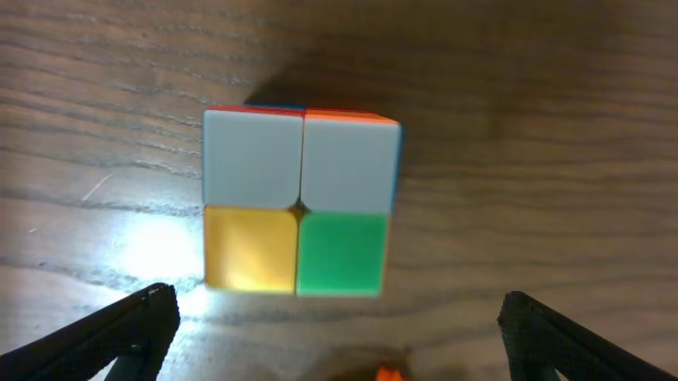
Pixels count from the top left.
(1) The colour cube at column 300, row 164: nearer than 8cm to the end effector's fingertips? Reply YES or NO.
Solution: YES
